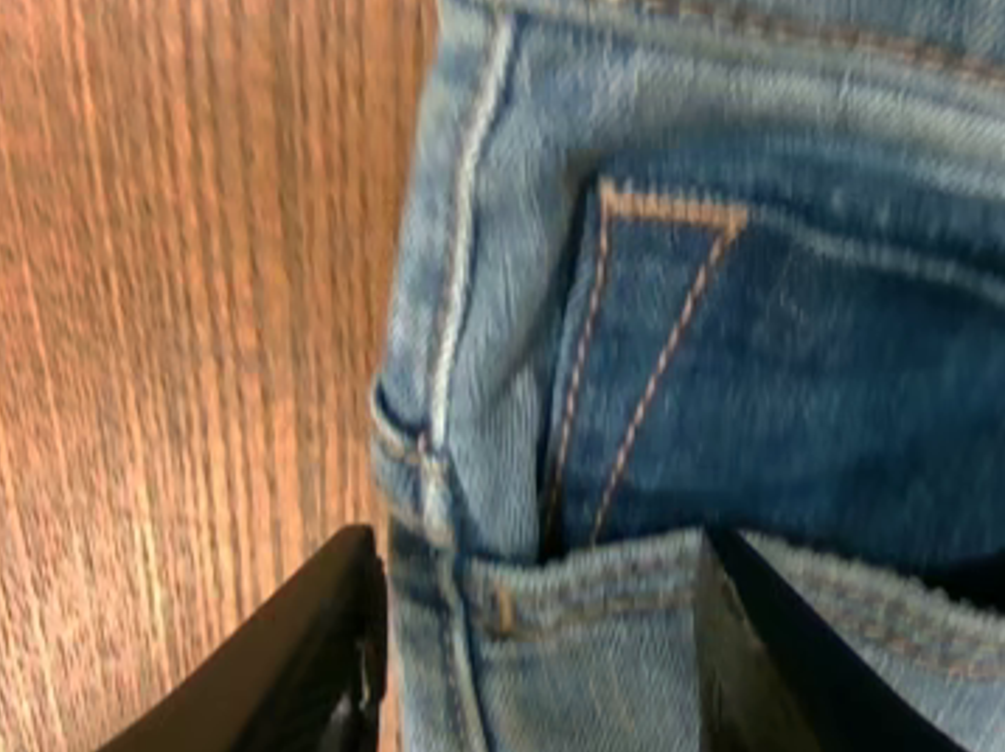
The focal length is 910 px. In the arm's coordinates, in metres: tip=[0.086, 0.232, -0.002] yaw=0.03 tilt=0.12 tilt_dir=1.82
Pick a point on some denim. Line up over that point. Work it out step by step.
Denim: pixel (922, 265)
Where the gripper would land: (541, 519)
Error right in the image ≈ 0.039 m
Error up in the image ≈ 0.031 m
Image right, in the arm's axes = (cos(yaw), sin(yaw)) = (cos(0.03), sin(0.03)) = (1.000, 0.030)
Image up, in the arm's axes = (-sin(yaw), cos(yaw)) = (-0.030, 1.000)
Move = error right × image right + error up × image up = 0.039 × (1.000, 0.030) + 0.031 × (-0.030, 1.000) = (0.038, 0.032) m
Target = tip + move = (0.086, 0.232) + (0.038, 0.032) = (0.124, 0.264) m
Length of the move = √(0.038² + 0.032²) = 0.050 m
Lined up before the move (within 0.02 m)? 0.050 ≥ 0.02, so no
